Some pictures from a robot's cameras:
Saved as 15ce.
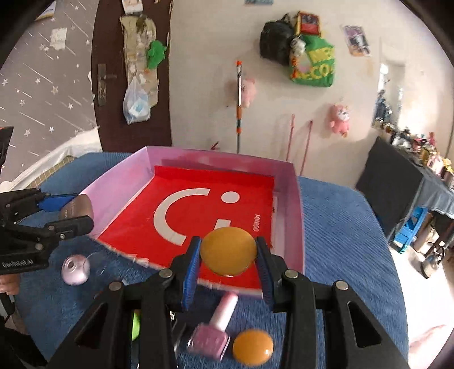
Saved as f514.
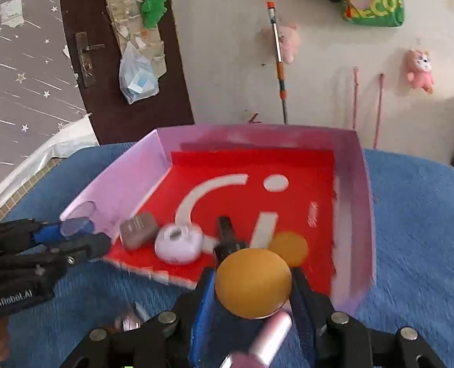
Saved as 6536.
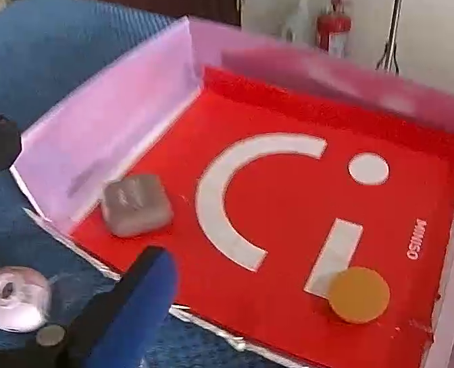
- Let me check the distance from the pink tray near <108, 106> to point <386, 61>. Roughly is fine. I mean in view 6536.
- approx 1160 mm
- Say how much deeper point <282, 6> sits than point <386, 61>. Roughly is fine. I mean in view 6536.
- It's 278 mm deeper.
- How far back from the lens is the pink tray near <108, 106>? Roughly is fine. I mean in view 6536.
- About 340 mm.
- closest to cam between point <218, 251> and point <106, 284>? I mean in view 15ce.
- The closer one is point <218, 251>.
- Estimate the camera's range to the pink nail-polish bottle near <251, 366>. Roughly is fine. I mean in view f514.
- Maybe 126 mm.
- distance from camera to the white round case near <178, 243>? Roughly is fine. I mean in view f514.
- Approximately 227 mm.
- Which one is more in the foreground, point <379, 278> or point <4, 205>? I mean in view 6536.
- point <379, 278>
